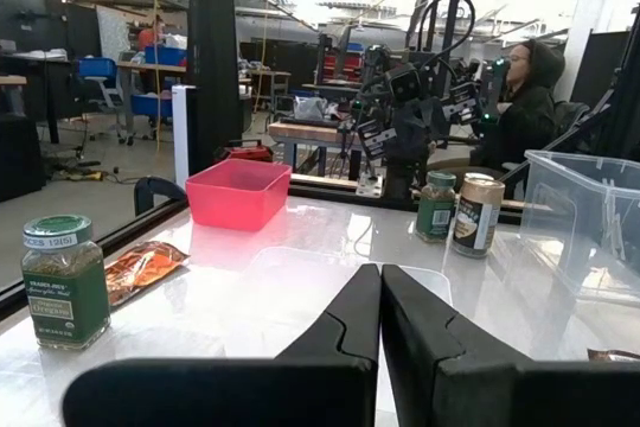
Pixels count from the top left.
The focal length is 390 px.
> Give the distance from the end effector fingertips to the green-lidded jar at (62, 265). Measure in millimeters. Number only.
300
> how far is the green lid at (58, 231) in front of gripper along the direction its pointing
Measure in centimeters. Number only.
17.2
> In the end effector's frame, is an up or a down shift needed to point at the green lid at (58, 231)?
down
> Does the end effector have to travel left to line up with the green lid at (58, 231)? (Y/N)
Y
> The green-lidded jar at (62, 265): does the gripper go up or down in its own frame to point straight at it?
down
